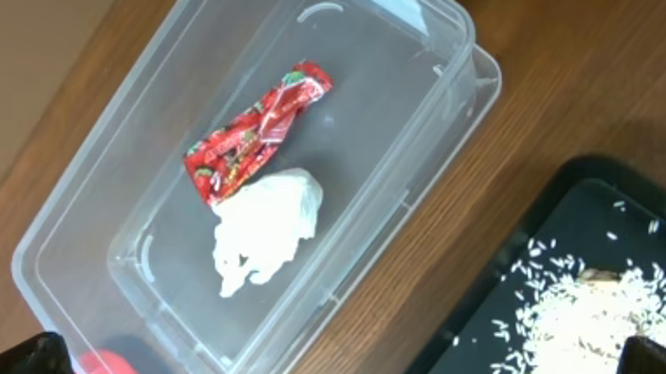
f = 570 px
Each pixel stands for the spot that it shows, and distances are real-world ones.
Euclidean the spot at 198,67–the spot at 600,145: 285 millimeters
distant one of the spot at 84,49, the spot at 380,35: the spot at 84,49
the spot at 394,338 depth: 396 millimeters
sensor-to-spot at 301,289 distance: 328 millimeters
line length the spot at 84,49 to the spot at 301,289: 359 millimeters
farther one between the spot at 198,67 and the spot at 600,145: the spot at 198,67
